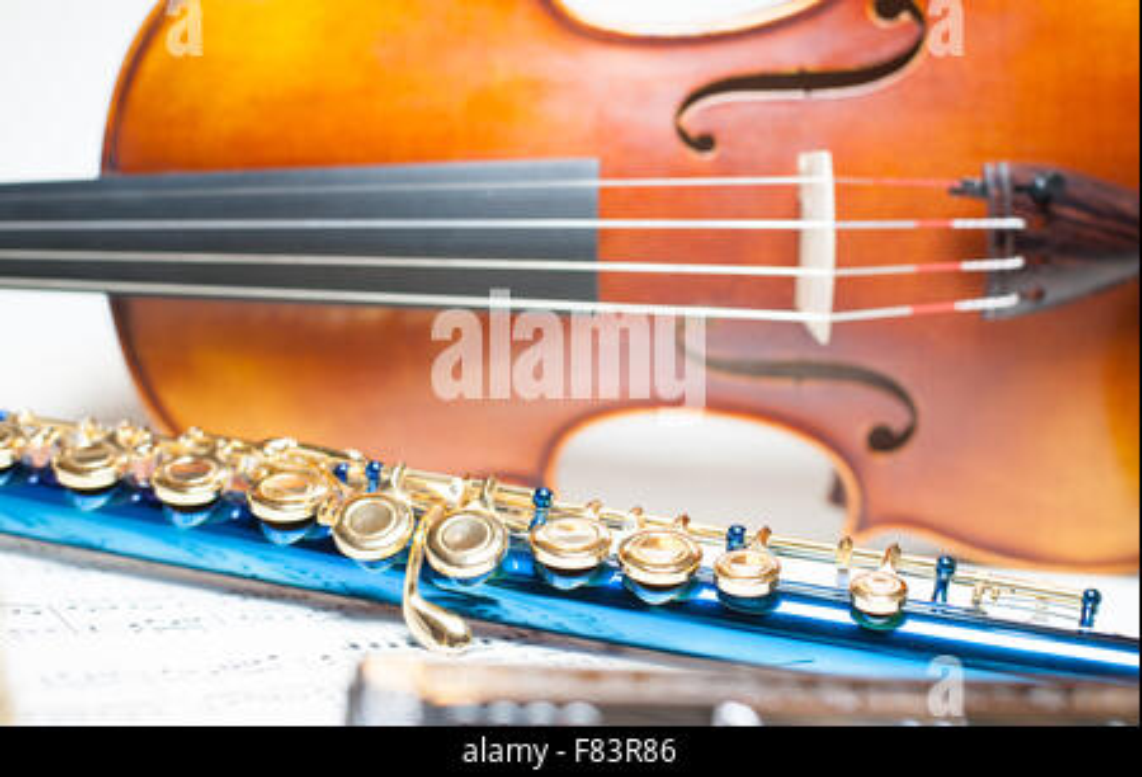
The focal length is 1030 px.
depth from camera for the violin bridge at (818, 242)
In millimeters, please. Maybe 228 mm.
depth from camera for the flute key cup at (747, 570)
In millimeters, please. Maybe 183 mm.
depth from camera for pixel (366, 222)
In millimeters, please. Maybe 240 mm.
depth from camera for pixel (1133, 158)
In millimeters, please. Maybe 216 mm.
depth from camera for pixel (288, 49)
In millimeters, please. Maybe 248 mm.
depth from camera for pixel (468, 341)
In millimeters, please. Maybe 253 mm.
